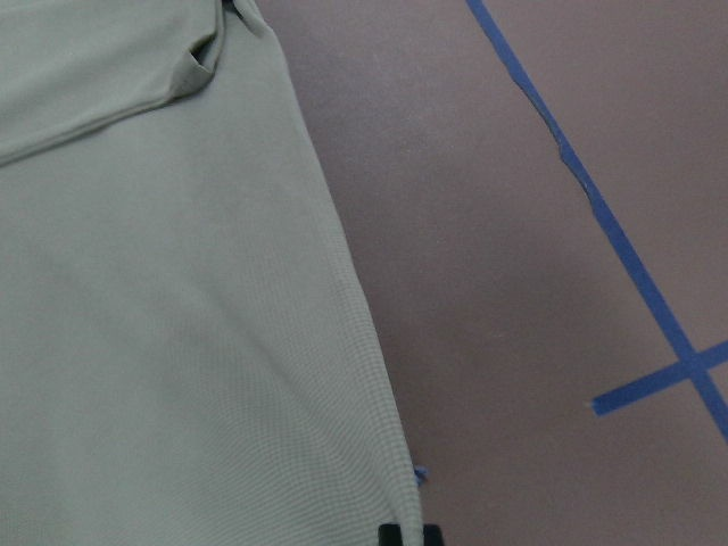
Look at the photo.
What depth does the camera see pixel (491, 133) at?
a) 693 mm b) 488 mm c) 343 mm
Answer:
c) 343 mm
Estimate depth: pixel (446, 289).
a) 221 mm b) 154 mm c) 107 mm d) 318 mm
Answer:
d) 318 mm
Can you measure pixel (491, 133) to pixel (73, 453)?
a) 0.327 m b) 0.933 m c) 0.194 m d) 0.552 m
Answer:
a) 0.327 m
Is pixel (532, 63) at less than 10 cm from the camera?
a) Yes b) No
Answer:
b) No
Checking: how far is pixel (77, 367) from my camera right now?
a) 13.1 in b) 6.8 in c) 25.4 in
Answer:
a) 13.1 in
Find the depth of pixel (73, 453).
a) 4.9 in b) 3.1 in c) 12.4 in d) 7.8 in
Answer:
c) 12.4 in
